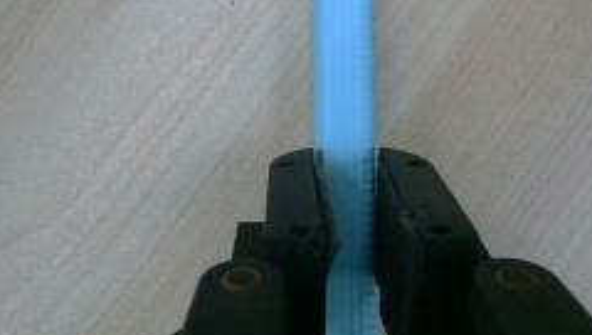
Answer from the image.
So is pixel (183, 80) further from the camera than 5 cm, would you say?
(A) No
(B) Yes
(B) Yes
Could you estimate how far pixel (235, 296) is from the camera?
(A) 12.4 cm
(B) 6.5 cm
(B) 6.5 cm
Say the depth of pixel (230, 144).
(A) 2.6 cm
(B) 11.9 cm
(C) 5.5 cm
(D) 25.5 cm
(B) 11.9 cm
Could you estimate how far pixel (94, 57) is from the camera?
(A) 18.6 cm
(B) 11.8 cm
(B) 11.8 cm
